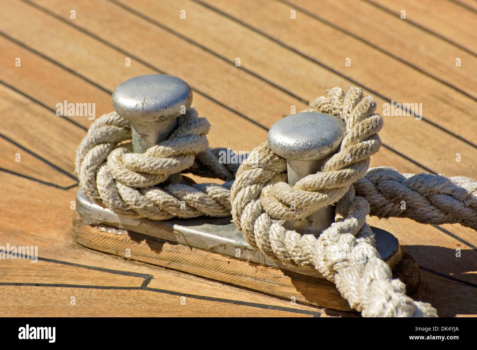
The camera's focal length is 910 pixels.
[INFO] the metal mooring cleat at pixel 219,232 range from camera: 81.2cm
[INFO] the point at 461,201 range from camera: 78.9cm
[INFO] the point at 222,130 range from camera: 100.7cm
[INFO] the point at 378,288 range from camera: 66.4cm
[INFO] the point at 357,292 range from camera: 68.0cm
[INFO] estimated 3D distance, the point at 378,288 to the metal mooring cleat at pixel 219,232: 19.3cm
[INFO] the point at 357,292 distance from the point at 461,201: 16.4cm
